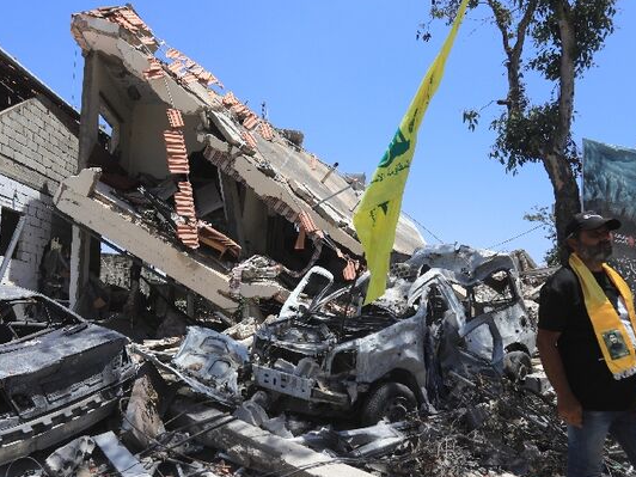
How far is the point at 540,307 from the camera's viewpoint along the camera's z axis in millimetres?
3321

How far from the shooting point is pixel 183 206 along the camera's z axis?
11.5 metres

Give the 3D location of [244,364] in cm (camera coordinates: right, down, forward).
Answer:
(-85, 145, 631)

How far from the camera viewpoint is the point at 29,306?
6.45 metres

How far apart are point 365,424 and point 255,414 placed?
43.6 inches

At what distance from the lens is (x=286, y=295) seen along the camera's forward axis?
1039 cm

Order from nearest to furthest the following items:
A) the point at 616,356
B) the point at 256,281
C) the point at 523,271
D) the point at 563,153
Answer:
the point at 616,356, the point at 563,153, the point at 256,281, the point at 523,271

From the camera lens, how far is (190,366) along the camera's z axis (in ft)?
19.8

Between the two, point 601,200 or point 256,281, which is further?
point 256,281

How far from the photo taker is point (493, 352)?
693 centimetres

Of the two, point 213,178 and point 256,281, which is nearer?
point 256,281

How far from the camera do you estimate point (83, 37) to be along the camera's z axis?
12.5m

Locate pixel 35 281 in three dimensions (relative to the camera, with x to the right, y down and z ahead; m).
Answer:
(-7.58, 1.15, 14.27)

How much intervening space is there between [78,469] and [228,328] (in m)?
6.07

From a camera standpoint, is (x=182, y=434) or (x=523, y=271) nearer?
(x=182, y=434)

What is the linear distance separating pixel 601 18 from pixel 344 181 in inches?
332

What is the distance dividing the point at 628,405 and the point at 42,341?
4.83 metres

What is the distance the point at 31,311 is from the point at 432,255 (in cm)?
516

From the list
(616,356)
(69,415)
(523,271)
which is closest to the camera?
(616,356)

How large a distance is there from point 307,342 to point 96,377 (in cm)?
220

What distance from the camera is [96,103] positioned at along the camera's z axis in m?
12.7

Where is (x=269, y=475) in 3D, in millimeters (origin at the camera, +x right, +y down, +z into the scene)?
(-408, 1973, 4556)

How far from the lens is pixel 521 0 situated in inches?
341
